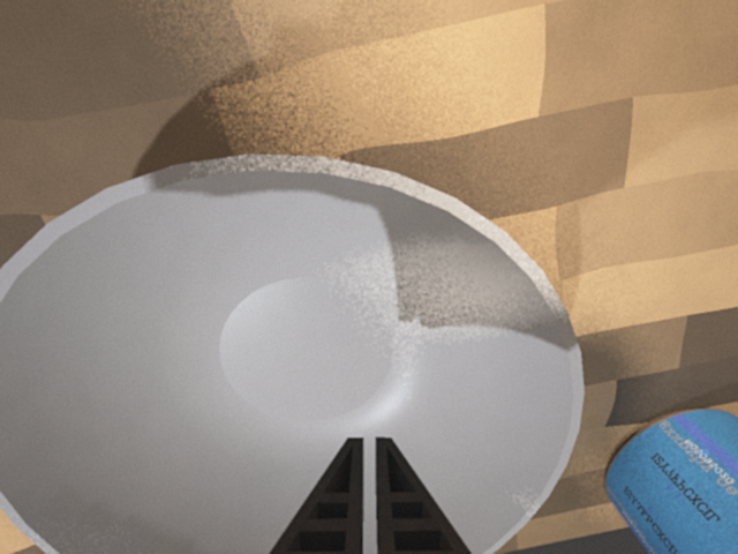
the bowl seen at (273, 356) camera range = 15 cm
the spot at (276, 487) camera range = 16 cm
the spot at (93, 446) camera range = 12 cm
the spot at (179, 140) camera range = 12 cm
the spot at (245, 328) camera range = 14 cm
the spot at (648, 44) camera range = 12 cm
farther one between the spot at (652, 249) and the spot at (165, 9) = the spot at (652, 249)
